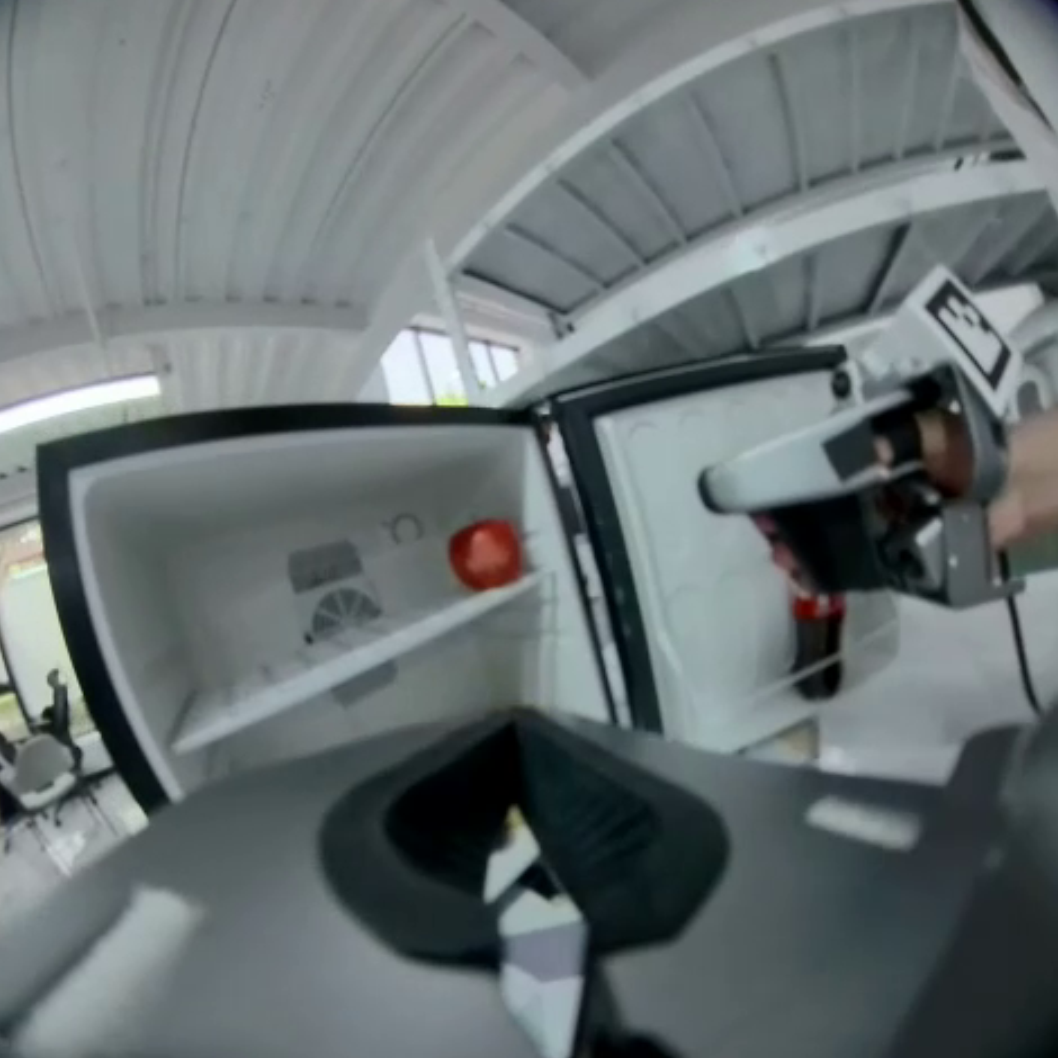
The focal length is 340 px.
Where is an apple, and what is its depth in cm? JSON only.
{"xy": [485, 554], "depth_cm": 32.7}
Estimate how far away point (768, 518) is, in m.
0.149
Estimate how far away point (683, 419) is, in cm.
32.4
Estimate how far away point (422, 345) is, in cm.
421.3
